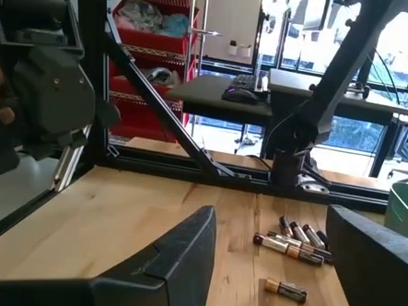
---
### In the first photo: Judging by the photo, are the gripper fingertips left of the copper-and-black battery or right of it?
Left.

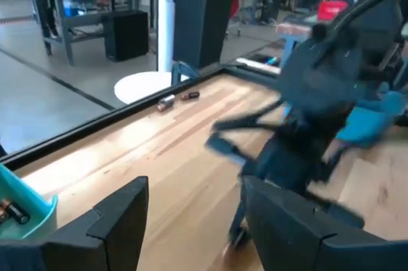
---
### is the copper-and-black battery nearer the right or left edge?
Left.

